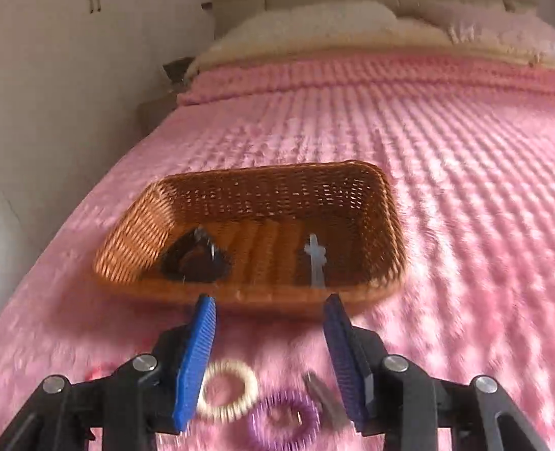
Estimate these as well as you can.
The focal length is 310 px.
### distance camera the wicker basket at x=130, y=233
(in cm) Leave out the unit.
33.0

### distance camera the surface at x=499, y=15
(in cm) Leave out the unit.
83.5

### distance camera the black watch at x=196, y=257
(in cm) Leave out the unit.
29.2

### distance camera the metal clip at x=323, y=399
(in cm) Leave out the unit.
20.5

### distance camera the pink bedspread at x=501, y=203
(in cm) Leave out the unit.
33.4

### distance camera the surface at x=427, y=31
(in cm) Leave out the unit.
86.7

